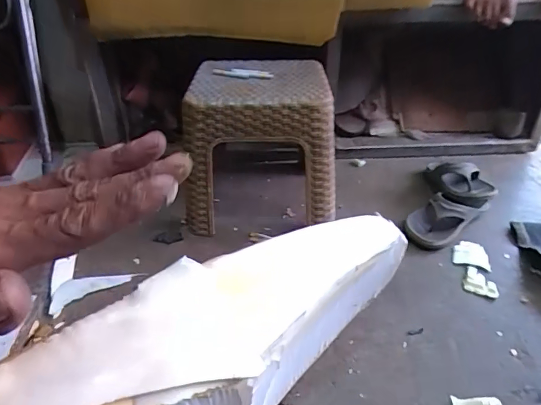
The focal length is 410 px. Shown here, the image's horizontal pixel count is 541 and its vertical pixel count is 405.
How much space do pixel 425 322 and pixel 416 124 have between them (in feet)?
2.581

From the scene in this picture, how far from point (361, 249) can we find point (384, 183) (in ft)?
2.236

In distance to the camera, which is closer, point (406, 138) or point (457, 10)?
point (457, 10)

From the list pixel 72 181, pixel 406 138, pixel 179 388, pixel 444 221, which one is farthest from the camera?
pixel 406 138

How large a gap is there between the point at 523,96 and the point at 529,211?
0.394 metres

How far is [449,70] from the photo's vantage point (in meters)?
1.187

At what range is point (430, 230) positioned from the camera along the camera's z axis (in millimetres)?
879

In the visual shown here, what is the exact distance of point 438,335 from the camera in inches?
26.99

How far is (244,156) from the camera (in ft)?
3.675

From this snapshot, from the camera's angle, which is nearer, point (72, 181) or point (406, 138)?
point (72, 181)

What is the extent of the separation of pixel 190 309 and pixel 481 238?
736 millimetres

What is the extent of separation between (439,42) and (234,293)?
3.392 feet

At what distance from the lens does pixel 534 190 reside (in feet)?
3.431

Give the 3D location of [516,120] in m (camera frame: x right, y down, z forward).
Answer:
(0.717, -0.239, 1.216)

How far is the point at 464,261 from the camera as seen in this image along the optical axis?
828mm

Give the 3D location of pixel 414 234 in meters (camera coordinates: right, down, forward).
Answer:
(0.307, 0.069, 0.886)

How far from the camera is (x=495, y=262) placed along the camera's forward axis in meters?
0.839

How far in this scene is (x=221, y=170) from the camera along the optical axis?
1.060 m

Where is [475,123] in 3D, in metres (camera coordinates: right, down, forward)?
(0.624, -0.242, 1.268)

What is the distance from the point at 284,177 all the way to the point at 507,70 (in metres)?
0.685

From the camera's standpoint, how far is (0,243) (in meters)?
0.178

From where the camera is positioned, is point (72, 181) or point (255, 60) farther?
point (255, 60)

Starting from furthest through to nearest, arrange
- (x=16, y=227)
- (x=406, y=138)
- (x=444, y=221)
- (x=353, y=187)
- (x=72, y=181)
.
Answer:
(x=406, y=138), (x=353, y=187), (x=444, y=221), (x=72, y=181), (x=16, y=227)
